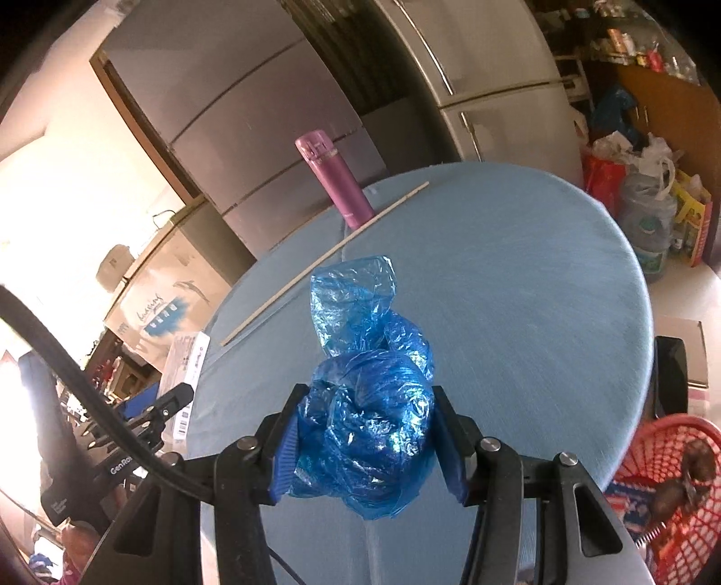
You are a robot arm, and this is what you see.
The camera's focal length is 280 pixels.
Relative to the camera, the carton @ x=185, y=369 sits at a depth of 0.202m.
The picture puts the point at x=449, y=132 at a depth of 0.713m.
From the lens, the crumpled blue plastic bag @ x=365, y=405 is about 0.094m away.
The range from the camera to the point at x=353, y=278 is 0.154m.
